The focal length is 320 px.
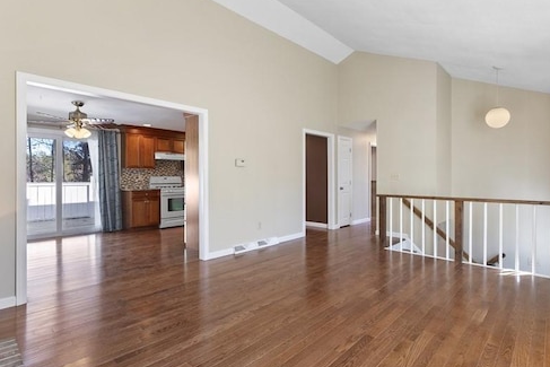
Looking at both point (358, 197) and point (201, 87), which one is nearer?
point (201, 87)

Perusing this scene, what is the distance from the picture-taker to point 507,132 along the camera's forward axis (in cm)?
572

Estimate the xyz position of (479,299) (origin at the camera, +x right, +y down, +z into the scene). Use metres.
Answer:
(1.98, 1.12, 2.96)

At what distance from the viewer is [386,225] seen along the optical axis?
591 cm

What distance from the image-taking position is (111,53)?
3.68 meters

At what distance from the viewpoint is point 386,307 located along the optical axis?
2.84 m

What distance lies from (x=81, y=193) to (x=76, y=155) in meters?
0.84

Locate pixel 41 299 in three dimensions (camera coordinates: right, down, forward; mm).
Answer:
(-2250, 1128, 3296)

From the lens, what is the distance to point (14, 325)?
8.96 ft

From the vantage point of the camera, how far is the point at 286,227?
5.89 metres

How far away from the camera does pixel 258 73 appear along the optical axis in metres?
5.32

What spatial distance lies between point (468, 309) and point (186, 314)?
2.48 metres

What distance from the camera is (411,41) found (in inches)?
185

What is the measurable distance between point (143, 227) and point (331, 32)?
5891 millimetres

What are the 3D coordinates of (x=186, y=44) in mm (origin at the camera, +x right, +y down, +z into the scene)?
(-1156, -1854, 4354)

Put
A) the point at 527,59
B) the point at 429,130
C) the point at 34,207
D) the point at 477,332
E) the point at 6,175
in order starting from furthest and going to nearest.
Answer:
the point at 34,207 > the point at 429,130 > the point at 527,59 > the point at 6,175 > the point at 477,332

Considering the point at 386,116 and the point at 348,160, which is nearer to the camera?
the point at 386,116

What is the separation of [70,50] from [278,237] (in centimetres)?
391

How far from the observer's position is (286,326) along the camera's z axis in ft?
8.34

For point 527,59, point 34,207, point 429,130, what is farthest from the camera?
point 34,207

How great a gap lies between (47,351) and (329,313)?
81.0 inches

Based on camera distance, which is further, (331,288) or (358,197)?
(358,197)

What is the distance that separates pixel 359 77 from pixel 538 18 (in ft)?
12.9
